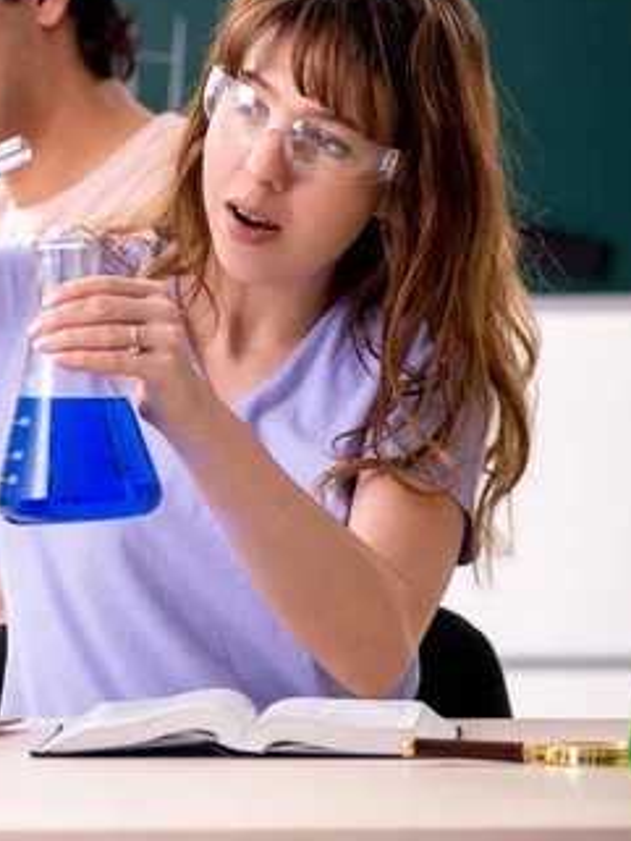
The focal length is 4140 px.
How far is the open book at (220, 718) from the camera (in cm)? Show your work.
Opposite edges: (59, 724), (455, 724)
Actual span across the view ≈ 20.5 cm
Apparent span = 455 − 59 = 396 px
Depth = focal length × actual span / apparent span = 4140 × 20.5 / 396 = 214.3 cm
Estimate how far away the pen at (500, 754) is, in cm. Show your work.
Opposite edges: (400, 751), (628, 755)
Actual span across the view ≈ 11.6 cm
Apparent span = √((628 − 400)² + (755 − 751)²) = 228 px
Depth = focal length × actual span / apparent span = 4140 × 11.6 / 228 = 210.6 cm
